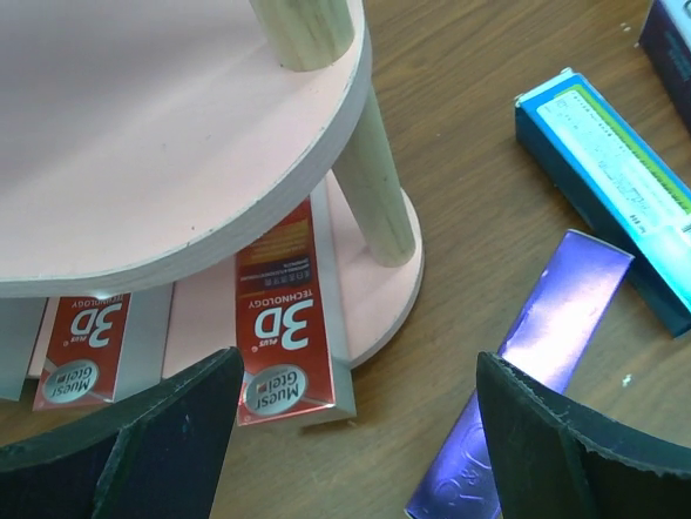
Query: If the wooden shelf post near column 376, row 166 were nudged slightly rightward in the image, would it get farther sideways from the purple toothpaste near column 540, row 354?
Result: no
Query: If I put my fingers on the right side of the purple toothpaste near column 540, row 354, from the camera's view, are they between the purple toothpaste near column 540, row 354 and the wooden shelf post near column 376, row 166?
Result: no
